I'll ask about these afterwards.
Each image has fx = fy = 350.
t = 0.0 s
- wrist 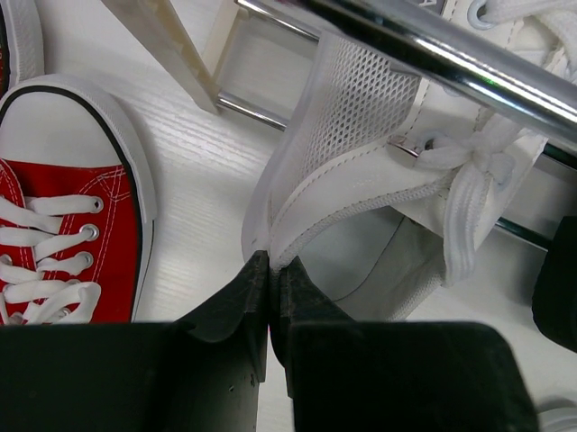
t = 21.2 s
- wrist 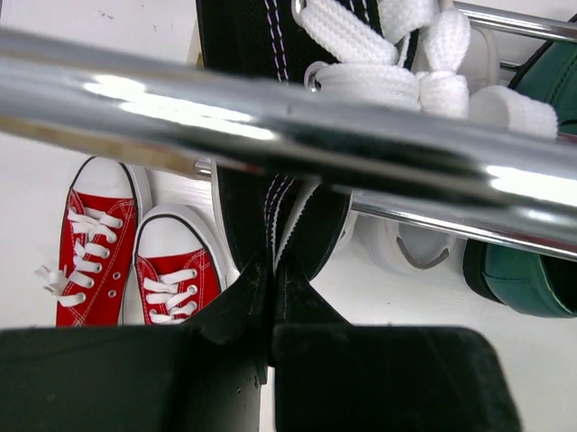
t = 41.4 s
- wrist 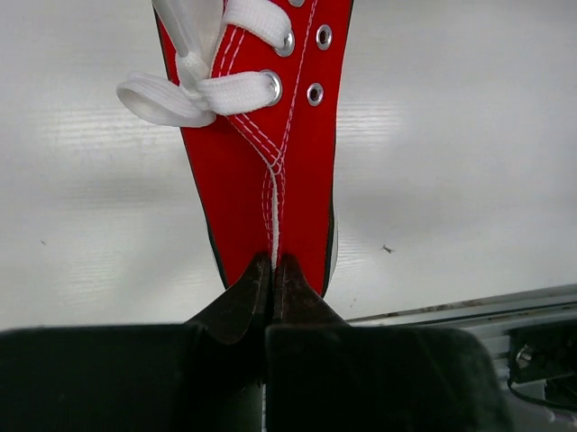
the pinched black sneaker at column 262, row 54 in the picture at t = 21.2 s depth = 12 centimetres
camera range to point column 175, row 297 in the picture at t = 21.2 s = 34 centimetres
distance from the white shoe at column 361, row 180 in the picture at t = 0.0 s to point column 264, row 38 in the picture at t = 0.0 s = 17 centimetres
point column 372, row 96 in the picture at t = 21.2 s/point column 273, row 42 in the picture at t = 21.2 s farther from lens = Point column 273, row 42 in the picture at t = 21.2 s
